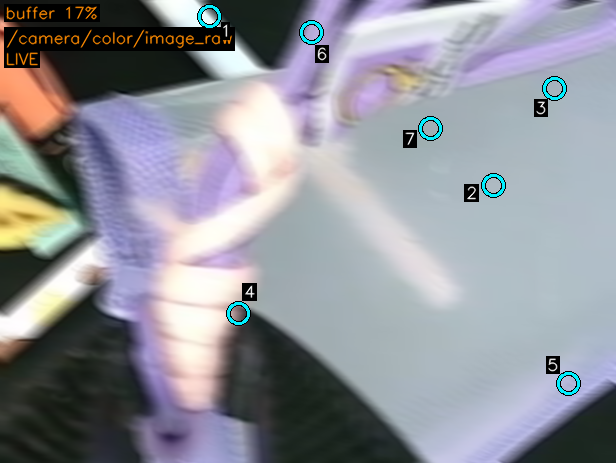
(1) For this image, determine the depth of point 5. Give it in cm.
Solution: 28.2 centimetres
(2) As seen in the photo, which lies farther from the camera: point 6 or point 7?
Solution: point 7
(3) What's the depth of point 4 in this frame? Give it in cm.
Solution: 11.7 centimetres
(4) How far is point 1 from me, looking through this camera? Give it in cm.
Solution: 20.6 centimetres
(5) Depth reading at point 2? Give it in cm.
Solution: 25.0 centimetres
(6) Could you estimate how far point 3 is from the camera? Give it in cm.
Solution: 24.8 centimetres
